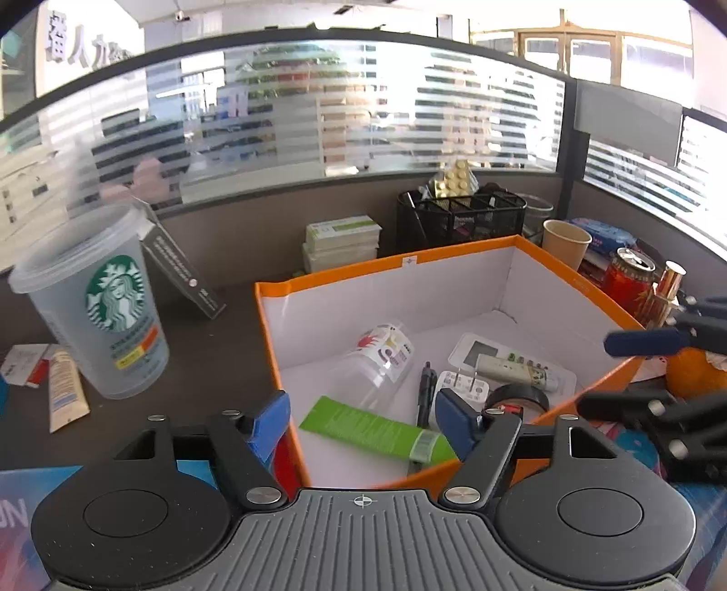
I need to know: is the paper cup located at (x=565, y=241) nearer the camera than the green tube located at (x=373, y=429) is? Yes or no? no
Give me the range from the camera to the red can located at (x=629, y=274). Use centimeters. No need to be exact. around 30 centimeters
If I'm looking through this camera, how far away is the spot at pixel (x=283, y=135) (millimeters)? around 385 millimeters
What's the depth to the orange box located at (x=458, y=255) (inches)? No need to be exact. around 13 inches
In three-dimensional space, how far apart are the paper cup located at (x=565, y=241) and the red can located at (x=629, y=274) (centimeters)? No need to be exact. around 11 centimeters
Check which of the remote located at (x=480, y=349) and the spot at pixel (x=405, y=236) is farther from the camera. the spot at pixel (x=405, y=236)
